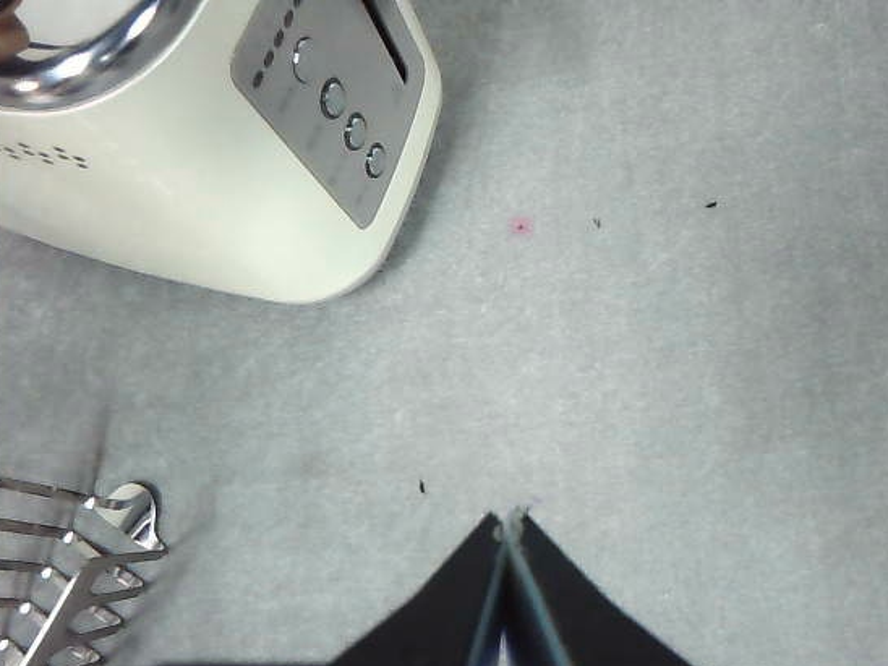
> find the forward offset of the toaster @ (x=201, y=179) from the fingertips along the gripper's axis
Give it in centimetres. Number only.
12.6
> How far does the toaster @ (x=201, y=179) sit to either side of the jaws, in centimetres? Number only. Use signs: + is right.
-10.0
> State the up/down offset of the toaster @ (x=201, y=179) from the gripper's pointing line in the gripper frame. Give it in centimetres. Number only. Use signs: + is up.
+5.0
